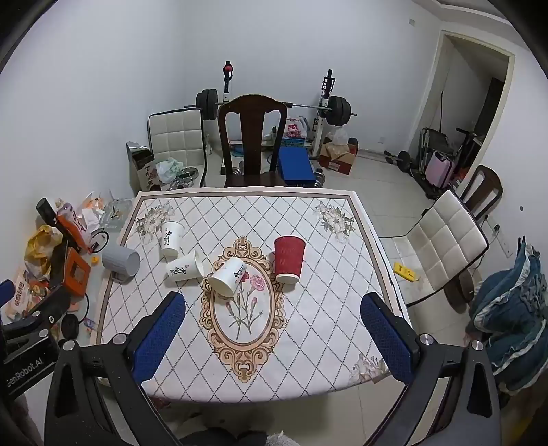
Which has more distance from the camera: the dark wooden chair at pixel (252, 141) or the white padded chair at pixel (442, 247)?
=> the dark wooden chair
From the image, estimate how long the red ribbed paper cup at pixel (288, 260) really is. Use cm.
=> I'd say 12.4 cm.
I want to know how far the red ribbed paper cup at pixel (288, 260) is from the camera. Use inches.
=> Close to 20.5 in.
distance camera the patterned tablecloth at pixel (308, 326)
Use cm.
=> It's roughly 47.7 cm from the lens.
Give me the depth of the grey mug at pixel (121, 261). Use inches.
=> Around 18.1 in.
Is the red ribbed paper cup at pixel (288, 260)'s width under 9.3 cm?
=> Yes.
